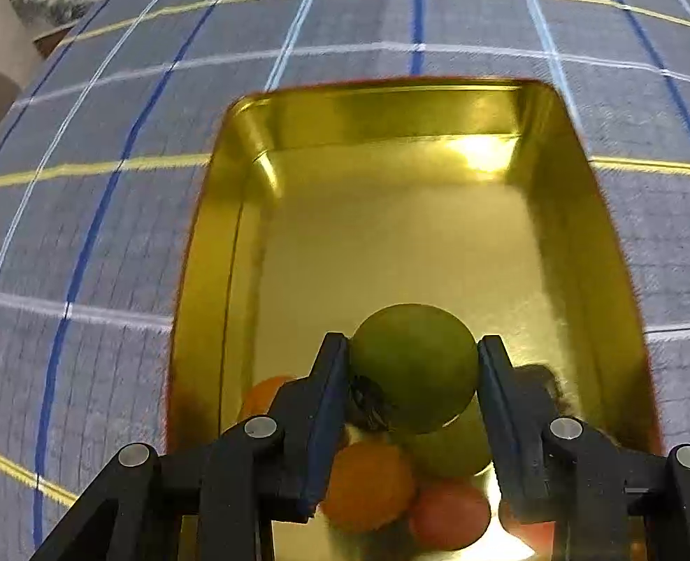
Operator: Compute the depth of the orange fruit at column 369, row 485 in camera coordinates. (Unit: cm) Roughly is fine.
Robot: 14
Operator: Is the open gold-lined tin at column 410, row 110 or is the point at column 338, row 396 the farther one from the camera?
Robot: open gold-lined tin at column 410, row 110
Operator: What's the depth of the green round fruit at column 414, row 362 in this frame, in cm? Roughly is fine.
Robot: 11
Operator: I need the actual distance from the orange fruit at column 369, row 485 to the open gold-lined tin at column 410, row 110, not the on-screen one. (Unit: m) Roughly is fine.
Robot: 0.18
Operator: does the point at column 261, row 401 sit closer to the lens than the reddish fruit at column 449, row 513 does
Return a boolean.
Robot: false
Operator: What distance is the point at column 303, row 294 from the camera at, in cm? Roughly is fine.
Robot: 21
